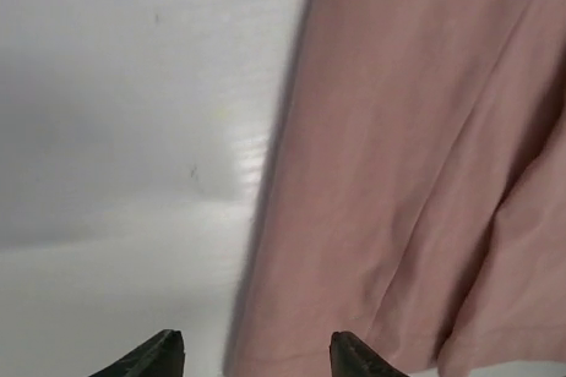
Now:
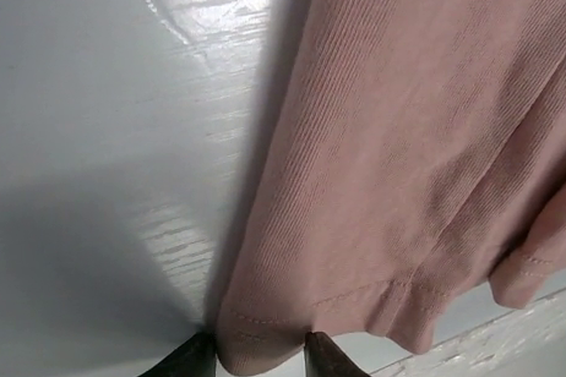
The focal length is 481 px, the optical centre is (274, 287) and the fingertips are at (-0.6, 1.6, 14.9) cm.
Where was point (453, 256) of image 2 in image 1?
[385, 333]
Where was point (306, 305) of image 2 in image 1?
[285, 357]
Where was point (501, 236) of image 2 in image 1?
[432, 328]
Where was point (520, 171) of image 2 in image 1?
[410, 277]
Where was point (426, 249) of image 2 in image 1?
[367, 327]
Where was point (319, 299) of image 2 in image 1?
[294, 353]
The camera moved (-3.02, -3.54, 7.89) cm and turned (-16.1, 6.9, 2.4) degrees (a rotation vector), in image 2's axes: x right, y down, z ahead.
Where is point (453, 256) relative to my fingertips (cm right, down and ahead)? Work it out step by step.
Match in image 1: (385, 333)
Lens distortion: small
Corrected for the turn = (385, 333) rotated by (16.1, -6.9, -2.4) degrees = (325, 193)
Shift in x = 325 - 453 = -128 px
Pixels from centre = 325 - 274 = 51 px
Depth = (focal length * move right - pixels from centre * move ahead) / shift = (481 * (-3.02) - 51 * 7.89) / (-128) = (-1452.62 - 402.39) / (-128) = -1855.01 / (-128) = 14.5 cm
Right of the camera = (x - centre x) * depth / focal length = (453 - 274) * 14.5 / 481 = 5.4 cm
Down from the camera = (y - centre y) * depth / focal length = (256 - 287) * 14.5 / 481 = -0.9 cm
Offset = (right, down, depth) - fingertips = (5.4, -0.9, 14.5) - (-0.6, 1.6, 14.9) = (6.0, -2.5, -0.4) cm
If I closed now, would that point be between the fingertips? no
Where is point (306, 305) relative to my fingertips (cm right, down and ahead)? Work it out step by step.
Match in image 1: (285, 357)
Lens distortion: small
Corrected for the turn = (285, 357) rotated by (16.1, -6.9, -2.4) degrees = (227, 222)
Shift in y = 222 - 305 = -83 px
Pixels from centre = 222 - 287 = -65 px
Depth = (focal length * move down - pixels from centre * move ahead) / shift = (481 * (-3.54) - (-65) * 7.89) / (-83) = (-1702.74 - (-512.85)) / (-83) = -1189.89 / (-83) = 14.3 cm
Right of the camera = (x - centre x) * depth / focal length = (306 - 274) * 14.3 / 481 = 1.0 cm
Down from the camera = (y - centre y) * depth / focal length = (305 - 287) * 14.3 / 481 = 0.5 cm
Offset = (right, down, depth) - fingertips = (1.0, 0.5, 14.3) - (-0.6, 1.6, 14.9) = (1.6, -1.1, -0.6) cm
If I closed now, would that point be between the fingertips? maybe
